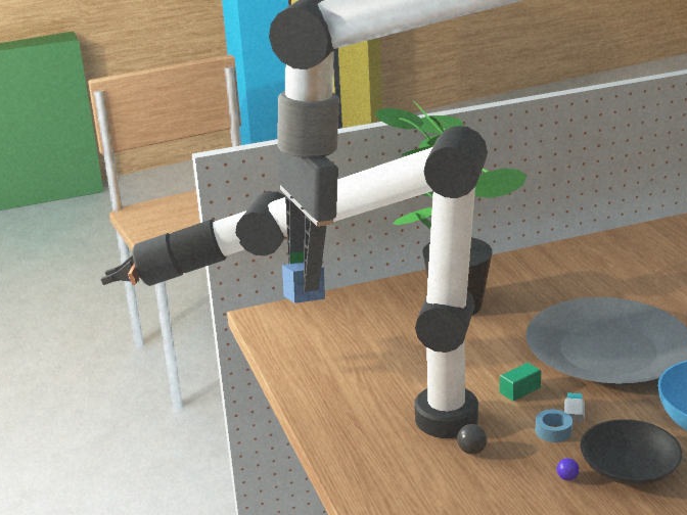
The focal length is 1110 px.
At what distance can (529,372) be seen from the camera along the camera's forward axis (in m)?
1.582

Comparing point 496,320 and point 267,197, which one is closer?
point 267,197

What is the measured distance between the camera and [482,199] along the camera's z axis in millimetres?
2011

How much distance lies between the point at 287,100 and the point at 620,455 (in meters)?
0.659

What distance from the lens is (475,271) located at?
1.743 meters

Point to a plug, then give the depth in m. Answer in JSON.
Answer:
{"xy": [575, 407], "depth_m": 1.530}

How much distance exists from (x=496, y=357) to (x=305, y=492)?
2.105ft

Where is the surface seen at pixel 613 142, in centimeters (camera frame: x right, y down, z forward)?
(50.3, -21.4, 205.7)

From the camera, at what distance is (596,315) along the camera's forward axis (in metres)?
1.757

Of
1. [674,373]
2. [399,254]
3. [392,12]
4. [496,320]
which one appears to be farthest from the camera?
[399,254]

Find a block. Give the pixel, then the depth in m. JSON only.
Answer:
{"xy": [519, 381], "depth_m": 1.567}

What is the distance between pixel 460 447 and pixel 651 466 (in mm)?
246

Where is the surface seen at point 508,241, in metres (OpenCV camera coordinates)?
(0.308, -0.030, 2.071)

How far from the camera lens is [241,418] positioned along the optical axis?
203.5 cm

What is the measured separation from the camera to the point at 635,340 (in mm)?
1694

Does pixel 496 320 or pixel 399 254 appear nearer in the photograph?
pixel 496 320

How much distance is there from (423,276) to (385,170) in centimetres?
54.8

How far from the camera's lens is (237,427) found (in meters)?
2.041

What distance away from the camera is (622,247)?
198.0cm
